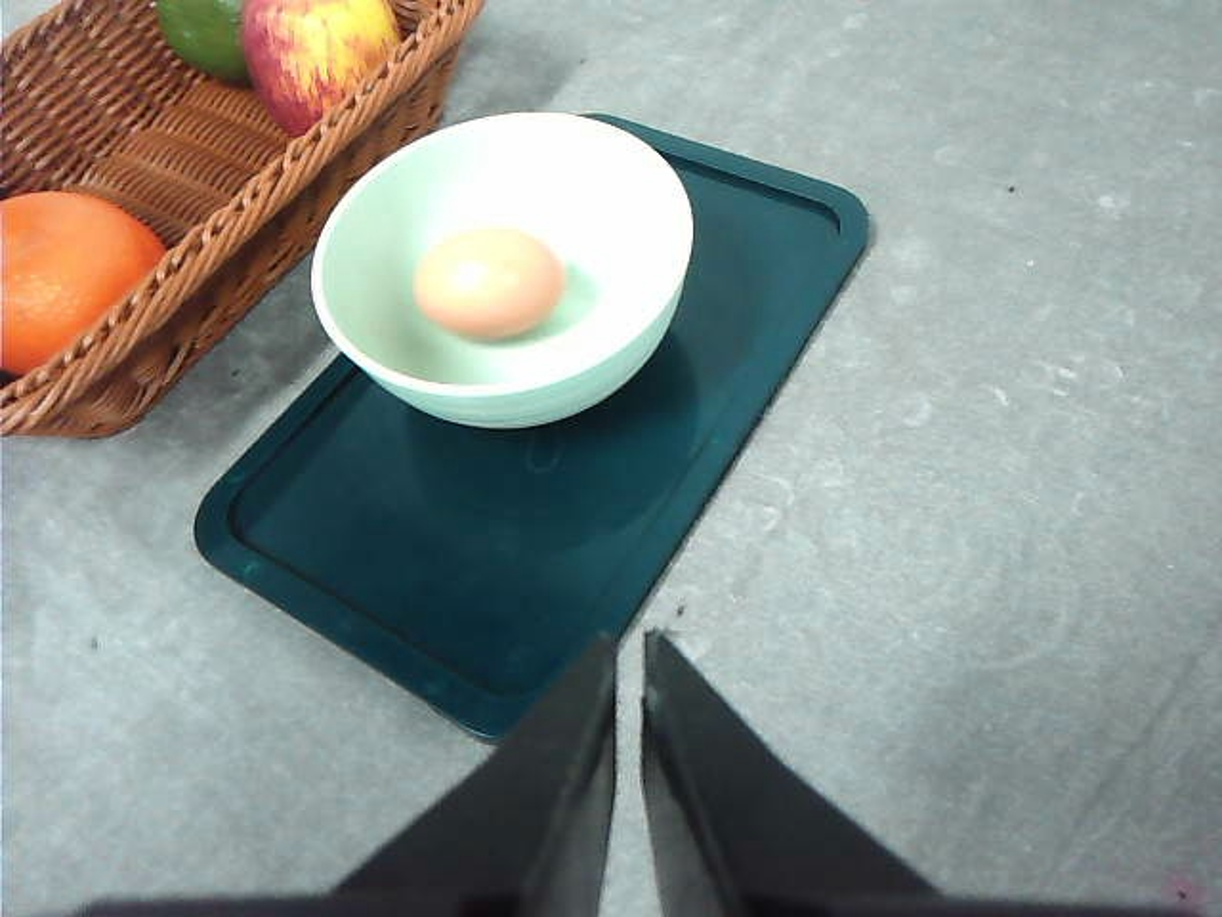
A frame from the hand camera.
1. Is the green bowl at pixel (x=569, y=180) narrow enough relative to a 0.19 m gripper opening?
yes
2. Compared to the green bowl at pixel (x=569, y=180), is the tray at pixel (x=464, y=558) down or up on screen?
down
